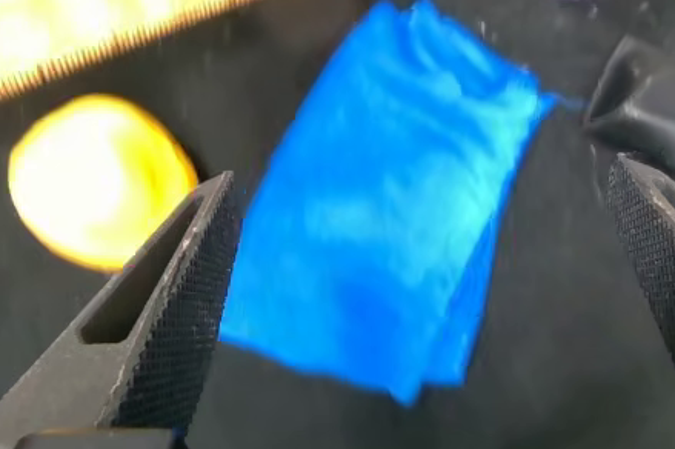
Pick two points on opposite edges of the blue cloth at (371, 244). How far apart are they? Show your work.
True span ~ 18.6 cm
Edges: (330, 374), (444, 18)
Span in the image = sqrt((444 - 330)**2 + (374 - 18)**2) = 374 px
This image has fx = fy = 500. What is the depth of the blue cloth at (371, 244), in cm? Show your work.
Depth = focal length * true span / span in the image = 500 * 18.6 / 374 = 24.9 cm
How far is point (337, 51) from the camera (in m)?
0.277
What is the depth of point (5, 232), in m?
0.237
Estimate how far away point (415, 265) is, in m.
0.240
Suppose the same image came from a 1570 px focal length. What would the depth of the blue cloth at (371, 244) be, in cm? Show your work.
Depth = focal length * true span / span in the image = 1570 * 18.6 / 374 = 78.1 cm
